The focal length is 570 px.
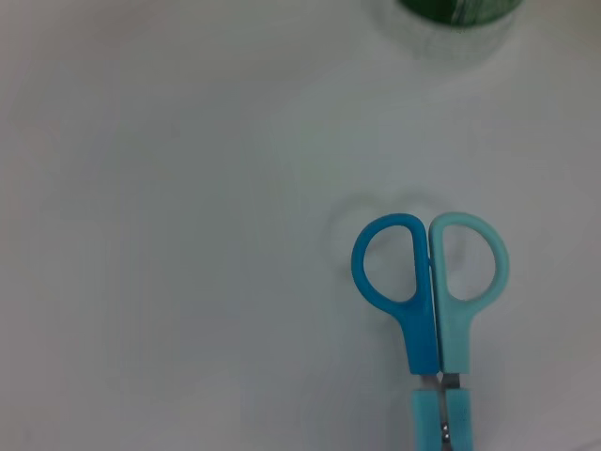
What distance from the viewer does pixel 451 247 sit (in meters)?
0.217

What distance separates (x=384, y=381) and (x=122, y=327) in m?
0.099

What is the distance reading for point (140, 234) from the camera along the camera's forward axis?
0.731 feet

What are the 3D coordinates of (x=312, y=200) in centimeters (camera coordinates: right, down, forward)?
(0.2, -1.0, 22.4)

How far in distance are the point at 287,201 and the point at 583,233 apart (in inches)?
4.45

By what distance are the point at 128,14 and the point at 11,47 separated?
5.1cm

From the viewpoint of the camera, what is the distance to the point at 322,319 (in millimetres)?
212

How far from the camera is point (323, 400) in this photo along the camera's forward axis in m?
0.205

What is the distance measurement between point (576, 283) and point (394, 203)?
0.072 m

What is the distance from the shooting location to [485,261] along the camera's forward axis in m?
0.215

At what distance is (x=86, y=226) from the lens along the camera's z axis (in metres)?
0.224

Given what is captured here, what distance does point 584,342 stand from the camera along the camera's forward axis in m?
0.207

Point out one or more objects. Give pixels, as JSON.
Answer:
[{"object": "scissors", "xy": [430, 301]}]

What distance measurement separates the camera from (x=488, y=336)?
0.209 metres

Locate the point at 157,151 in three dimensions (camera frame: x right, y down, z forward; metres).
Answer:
(-0.061, -0.030, 0.231)
